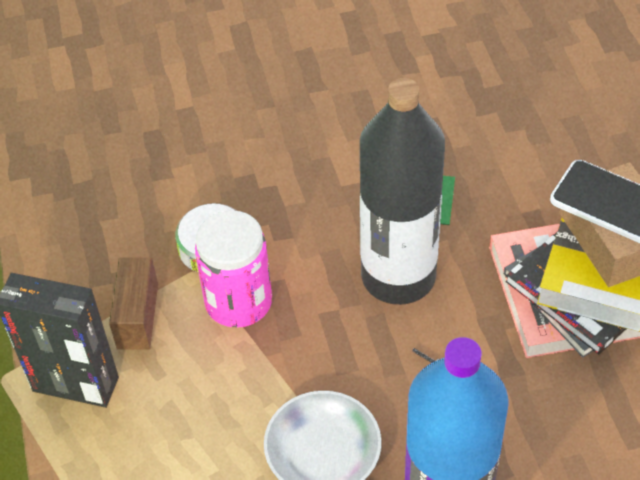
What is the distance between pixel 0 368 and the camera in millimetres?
2518

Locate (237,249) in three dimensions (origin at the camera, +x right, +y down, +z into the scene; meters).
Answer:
(-0.088, 0.010, 1.362)

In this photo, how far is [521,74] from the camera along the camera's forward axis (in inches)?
66.08

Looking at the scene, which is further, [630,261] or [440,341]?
[440,341]

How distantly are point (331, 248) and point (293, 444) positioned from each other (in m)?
0.27

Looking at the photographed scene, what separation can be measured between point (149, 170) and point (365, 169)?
0.39 meters

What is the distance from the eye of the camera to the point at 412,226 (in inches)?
53.13

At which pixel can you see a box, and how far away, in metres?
[59, 339], 1.297 metres

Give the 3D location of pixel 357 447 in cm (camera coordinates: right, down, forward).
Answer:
(4.0, 22.0, 135.1)

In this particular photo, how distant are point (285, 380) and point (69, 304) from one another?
0.887 feet

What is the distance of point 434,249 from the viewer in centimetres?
141.6

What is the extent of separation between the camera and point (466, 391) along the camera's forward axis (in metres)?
1.07

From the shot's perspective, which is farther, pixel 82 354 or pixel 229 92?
pixel 229 92

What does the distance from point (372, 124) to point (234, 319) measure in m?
0.29

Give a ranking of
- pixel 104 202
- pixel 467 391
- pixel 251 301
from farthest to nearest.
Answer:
1. pixel 104 202
2. pixel 251 301
3. pixel 467 391

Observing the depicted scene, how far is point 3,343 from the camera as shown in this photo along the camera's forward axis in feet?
8.38

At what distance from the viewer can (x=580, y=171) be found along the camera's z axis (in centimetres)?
138.6

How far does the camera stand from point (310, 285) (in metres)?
1.49
